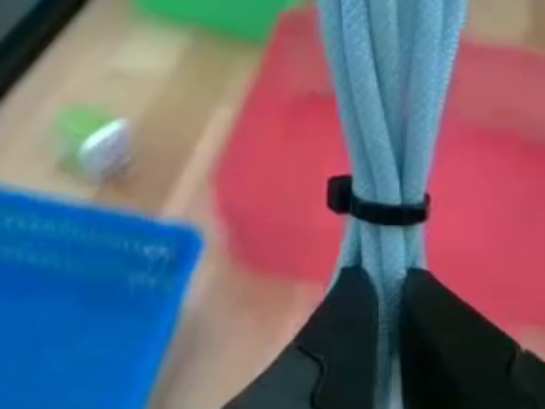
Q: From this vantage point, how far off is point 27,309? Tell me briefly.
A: Measured from the camera, point 27,309 is 34.0 centimetres away.
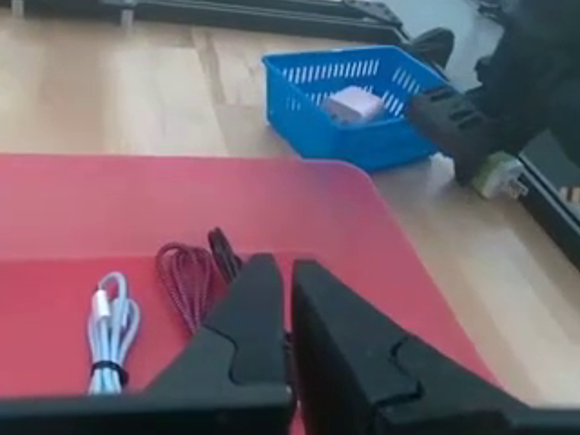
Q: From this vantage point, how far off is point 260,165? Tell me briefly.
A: Measured from the camera, point 260,165 is 34.2 centimetres away.
